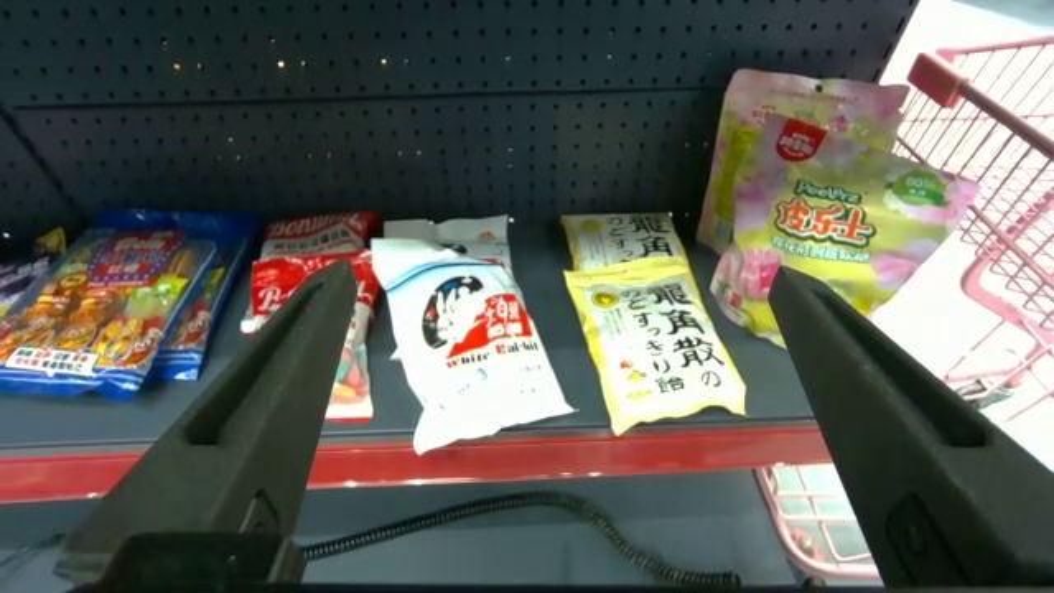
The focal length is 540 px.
Input: Would the white candy bag make it through a 5 cm-wide passage? (yes/no)
Output: No
Input: How far is the pink-green pouch from where the picture was taken? Answer in centimeters.
Output: 45.5 cm
Input: How much distance separates the camera from the white candy bag? Answer in centimeters.
Output: 47.2 cm
